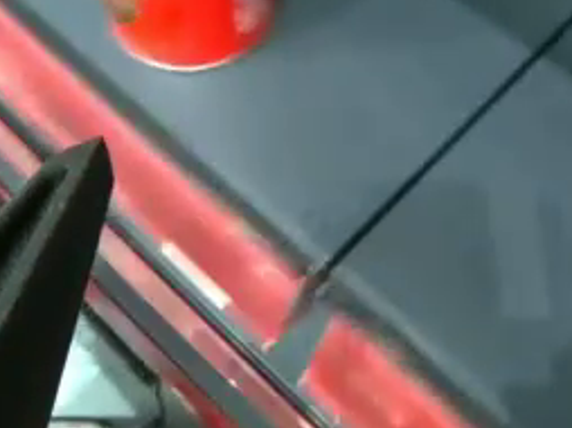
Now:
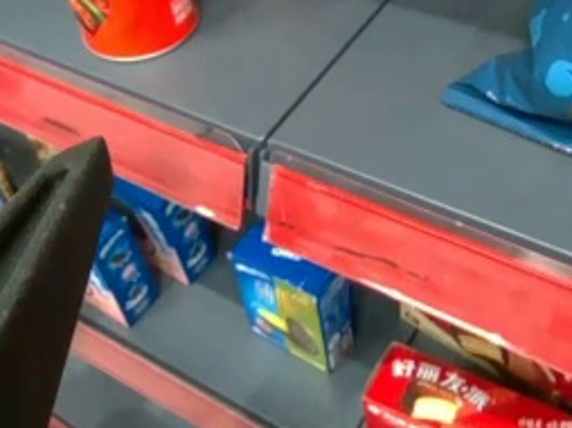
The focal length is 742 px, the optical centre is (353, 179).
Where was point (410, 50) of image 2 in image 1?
[560, 154]
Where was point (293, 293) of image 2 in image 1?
hidden
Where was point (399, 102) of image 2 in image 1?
[527, 247]
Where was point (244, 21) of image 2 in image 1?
[335, 35]
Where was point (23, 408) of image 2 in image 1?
on the gripper
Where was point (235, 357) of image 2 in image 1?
hidden
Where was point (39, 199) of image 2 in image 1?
on the gripper
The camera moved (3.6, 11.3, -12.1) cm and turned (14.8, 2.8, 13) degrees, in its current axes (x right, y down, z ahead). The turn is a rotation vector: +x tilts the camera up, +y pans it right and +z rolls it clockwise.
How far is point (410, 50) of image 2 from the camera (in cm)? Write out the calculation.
Match in image 1: (560, 154)
Lens distortion: small
With the camera's turn undone = (560, 154) rotated by (-14.8, -2.8, -13) degrees = (536, 303)
Disparity in y = 303 - 50 = 253 px
Pixels from centre = 303 - 179 = 124 px
Depth = (focal length × move down - pixels from centre × move ahead) / disparity = (742 × 11.3 - 124 × (-12.1)) / 253 = (8384.6 - (-1500.4)) / 253 = 9885 / 253 = 39.1 cm
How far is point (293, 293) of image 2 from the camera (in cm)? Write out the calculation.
Match in image 1: hidden, so can't triangulate
Depth ≈ 63.6 cm
